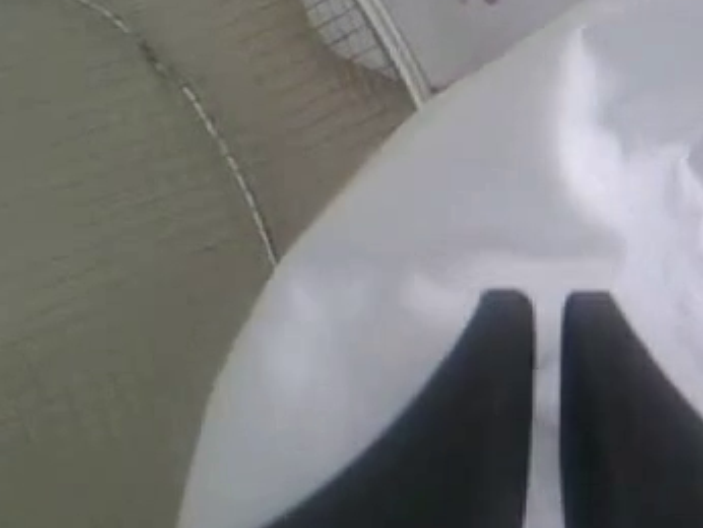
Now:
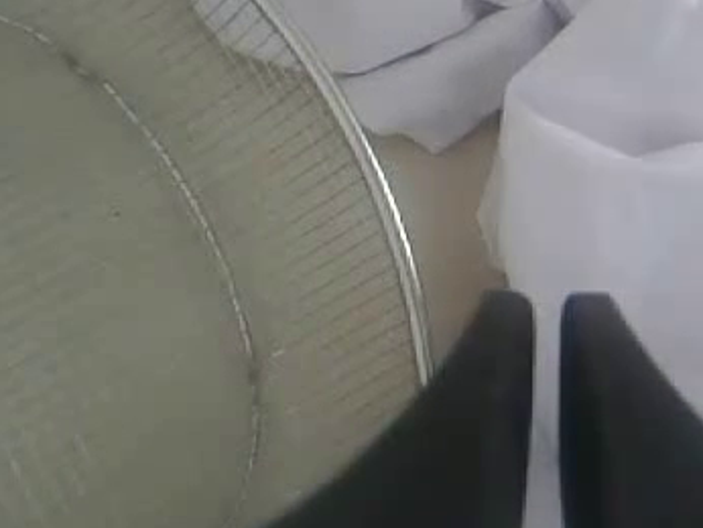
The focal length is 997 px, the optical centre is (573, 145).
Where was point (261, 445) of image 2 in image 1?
hidden
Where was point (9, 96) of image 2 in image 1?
[87, 104]
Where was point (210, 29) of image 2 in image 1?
[309, 30]
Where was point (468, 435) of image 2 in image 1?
on the gripper
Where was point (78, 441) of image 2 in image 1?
[161, 502]
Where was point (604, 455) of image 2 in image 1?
on the gripper
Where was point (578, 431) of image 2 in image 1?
on the gripper
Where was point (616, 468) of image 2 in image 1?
on the gripper
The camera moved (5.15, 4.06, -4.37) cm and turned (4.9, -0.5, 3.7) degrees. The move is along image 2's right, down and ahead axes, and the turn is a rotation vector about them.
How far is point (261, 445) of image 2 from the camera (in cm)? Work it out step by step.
Match in image 1: hidden, so can't triangulate
Depth ≈ 35.2 cm
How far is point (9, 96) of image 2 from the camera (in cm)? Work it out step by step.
Match in image 1: (87, 104)
Lens distortion: small
Without the rotation = (87, 104) rotated by (-4.9, 0.5, -3.7) degrees = (98, 220)
Shift in y = 220 − 96 = 124 px
Pixels from centre = 220 − 145 = 75 px
Depth = (focal length × move down − pixels from centre × move ahead) ÷ shift = (997 × 4.06 − 75 × (-4.37)) ÷ 124 = (4047.82 − (-327.75)) ÷ 124 = 4375.57 ÷ 124 = 35.3 cm
